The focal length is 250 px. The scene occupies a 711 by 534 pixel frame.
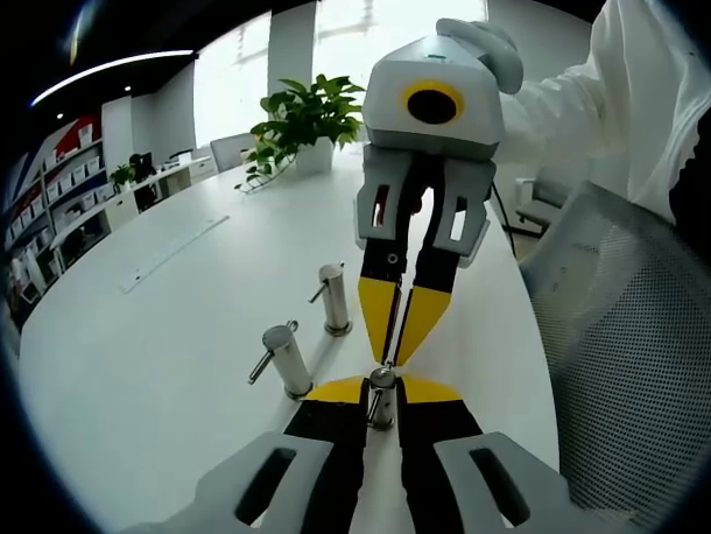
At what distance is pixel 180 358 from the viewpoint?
0.190 metres

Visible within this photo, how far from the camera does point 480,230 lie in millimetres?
122

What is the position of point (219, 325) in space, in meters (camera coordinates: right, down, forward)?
(-0.146, 0.062, 0.230)

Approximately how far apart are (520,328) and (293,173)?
848mm

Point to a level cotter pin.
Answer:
(387, 359)

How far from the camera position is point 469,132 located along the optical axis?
3.93 inches

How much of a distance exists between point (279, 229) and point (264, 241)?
0.049 m

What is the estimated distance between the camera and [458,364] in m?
0.185

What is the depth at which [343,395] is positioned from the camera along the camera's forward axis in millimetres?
92

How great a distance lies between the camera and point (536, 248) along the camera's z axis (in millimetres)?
278

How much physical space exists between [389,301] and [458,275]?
196 mm

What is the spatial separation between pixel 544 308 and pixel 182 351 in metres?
0.425

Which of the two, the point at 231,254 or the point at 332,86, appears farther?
the point at 332,86

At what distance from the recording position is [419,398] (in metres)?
0.085

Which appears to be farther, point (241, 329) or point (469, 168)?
point (241, 329)

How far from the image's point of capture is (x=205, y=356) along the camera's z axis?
0.196 meters

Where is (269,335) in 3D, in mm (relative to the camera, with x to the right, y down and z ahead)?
(-52, 41, 140)
